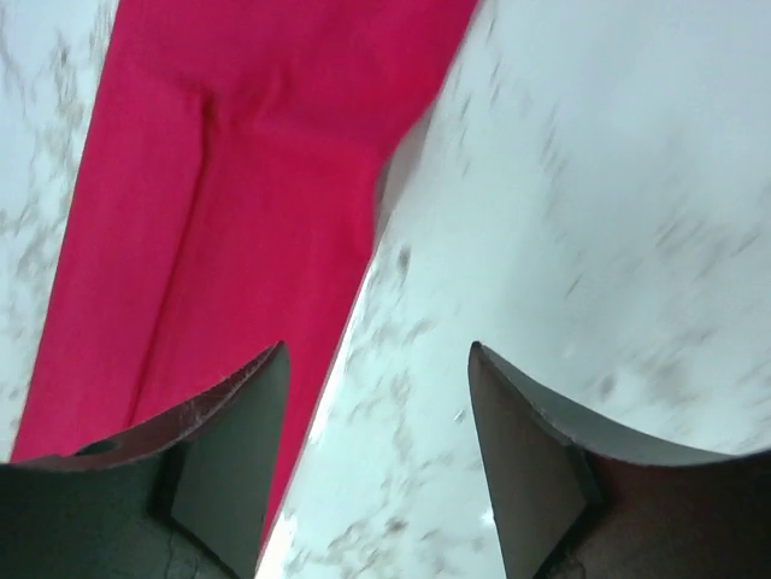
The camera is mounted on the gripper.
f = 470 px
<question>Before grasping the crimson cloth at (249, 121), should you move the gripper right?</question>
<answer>No</answer>
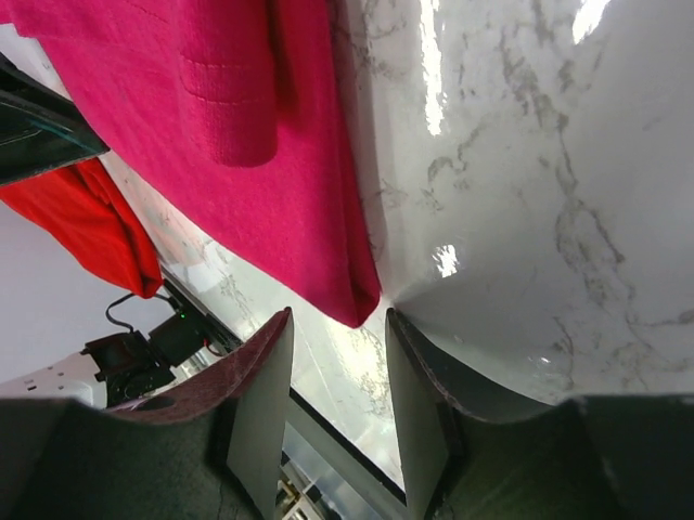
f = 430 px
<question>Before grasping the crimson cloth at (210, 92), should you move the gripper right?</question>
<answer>No</answer>
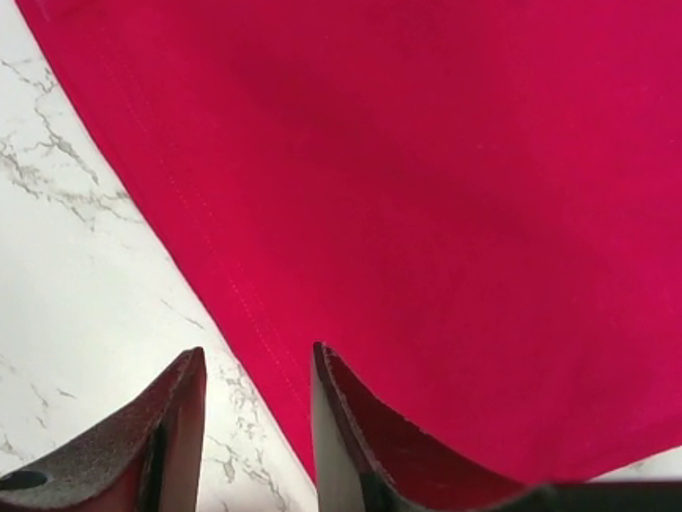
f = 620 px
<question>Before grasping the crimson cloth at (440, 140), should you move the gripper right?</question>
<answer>Yes</answer>
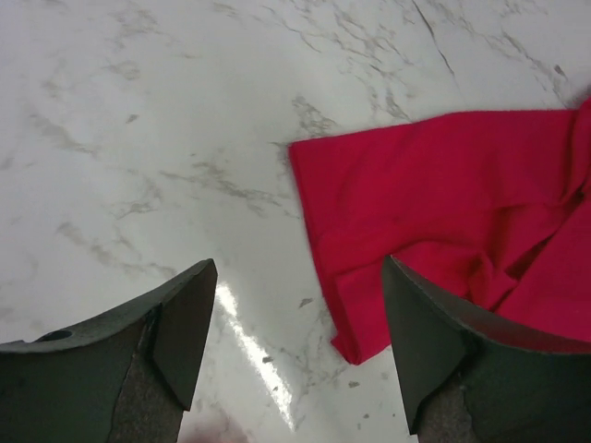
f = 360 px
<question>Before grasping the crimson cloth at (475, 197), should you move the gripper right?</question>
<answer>Yes</answer>
